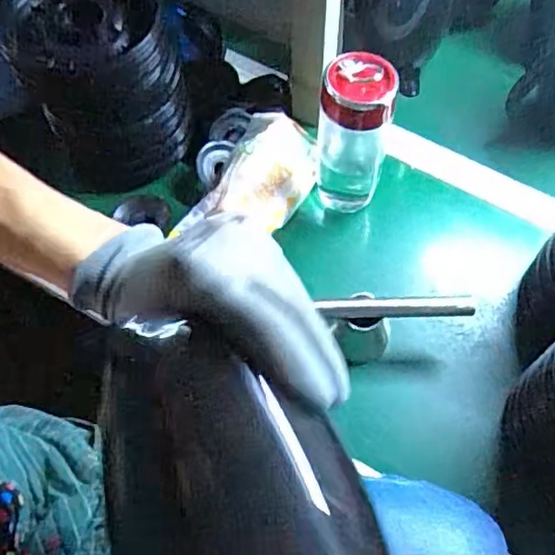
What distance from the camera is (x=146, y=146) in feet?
2.096

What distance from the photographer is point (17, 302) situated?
0.662 m

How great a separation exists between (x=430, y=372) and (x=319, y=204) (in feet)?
0.717

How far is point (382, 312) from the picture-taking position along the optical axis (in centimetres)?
53.5

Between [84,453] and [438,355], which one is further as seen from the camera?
[438,355]

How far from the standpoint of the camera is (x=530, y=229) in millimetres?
657

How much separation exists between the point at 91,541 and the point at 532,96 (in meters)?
0.634

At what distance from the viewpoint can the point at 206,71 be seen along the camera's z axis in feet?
2.360

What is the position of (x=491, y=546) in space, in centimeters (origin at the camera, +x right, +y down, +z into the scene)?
(14.8, 18.6, 40.9)

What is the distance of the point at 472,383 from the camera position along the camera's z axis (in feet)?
1.864

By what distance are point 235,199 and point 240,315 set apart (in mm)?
341

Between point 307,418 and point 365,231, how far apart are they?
15.64 inches

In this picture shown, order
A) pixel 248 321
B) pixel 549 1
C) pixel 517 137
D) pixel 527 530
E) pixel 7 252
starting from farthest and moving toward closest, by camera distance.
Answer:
pixel 517 137 → pixel 549 1 → pixel 527 530 → pixel 7 252 → pixel 248 321

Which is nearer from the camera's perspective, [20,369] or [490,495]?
[490,495]

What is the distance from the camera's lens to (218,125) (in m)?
0.661

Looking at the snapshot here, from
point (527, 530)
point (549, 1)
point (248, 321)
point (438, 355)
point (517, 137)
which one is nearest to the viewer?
point (248, 321)

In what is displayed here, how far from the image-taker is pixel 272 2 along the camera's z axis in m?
0.704

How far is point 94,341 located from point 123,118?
247 mm

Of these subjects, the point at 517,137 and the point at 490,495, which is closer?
the point at 490,495

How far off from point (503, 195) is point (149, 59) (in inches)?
17.32

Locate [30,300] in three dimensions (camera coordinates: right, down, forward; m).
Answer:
(-0.258, 0.023, 0.661)

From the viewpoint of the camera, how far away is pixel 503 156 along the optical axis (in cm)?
75.4

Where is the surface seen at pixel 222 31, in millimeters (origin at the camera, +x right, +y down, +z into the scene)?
(-67, -301, 734)
